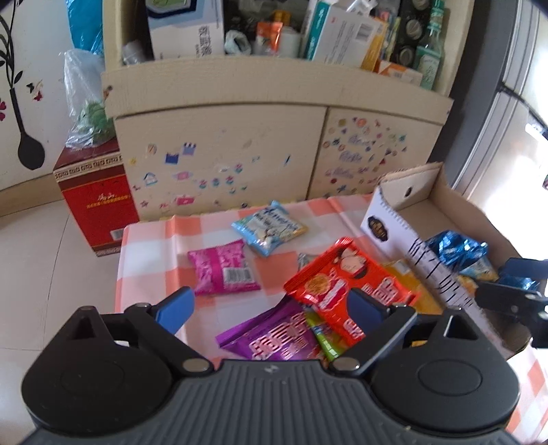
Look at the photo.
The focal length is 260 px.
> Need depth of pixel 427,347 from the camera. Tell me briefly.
Depth: 58 mm.
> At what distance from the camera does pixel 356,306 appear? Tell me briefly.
Estimated at 118 mm.
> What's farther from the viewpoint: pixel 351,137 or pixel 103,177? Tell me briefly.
It would be pixel 103,177.
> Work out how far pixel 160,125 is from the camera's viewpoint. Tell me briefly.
I'd say 254 mm.
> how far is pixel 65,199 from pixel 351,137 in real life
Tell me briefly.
Somewhere around 580 mm.
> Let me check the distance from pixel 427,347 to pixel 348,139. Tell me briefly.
Around 338 mm.
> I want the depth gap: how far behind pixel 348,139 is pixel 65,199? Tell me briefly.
Pixel 65,199 sits 78 mm further back.
